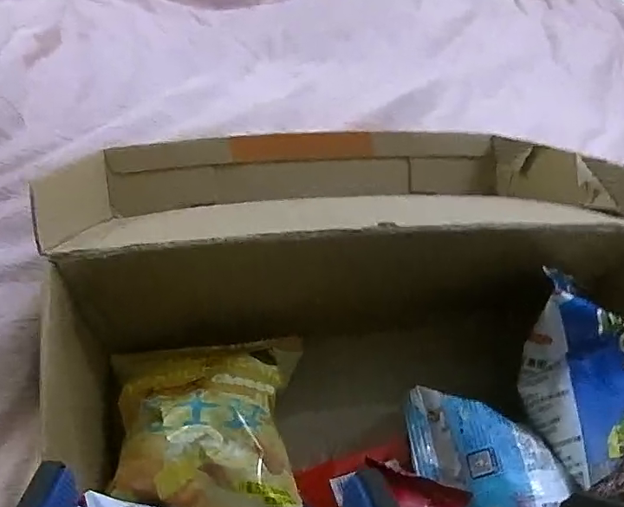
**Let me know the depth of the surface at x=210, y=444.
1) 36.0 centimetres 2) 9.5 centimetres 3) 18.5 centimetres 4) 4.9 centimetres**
3) 18.5 centimetres

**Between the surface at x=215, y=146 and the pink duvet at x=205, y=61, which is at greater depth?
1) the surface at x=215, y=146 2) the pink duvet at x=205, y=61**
2) the pink duvet at x=205, y=61

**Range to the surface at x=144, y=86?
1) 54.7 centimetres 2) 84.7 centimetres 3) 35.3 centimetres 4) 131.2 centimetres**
1) 54.7 centimetres

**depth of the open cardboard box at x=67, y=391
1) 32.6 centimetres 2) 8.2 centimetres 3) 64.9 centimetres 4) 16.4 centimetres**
4) 16.4 centimetres

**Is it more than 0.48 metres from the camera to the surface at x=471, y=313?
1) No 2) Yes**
1) No

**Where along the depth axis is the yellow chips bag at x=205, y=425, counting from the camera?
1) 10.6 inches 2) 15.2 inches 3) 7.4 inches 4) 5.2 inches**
3) 7.4 inches

